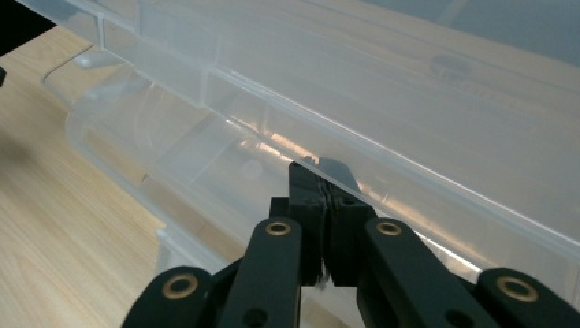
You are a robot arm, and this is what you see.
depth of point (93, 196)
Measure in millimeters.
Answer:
around 298 millimeters
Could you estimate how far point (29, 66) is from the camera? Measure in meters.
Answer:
around 0.416 meters
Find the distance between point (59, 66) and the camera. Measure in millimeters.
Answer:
around 400 millimeters
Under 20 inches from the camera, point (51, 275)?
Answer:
yes
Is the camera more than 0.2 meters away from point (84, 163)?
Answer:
yes
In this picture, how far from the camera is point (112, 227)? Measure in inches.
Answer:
around 11.0 inches
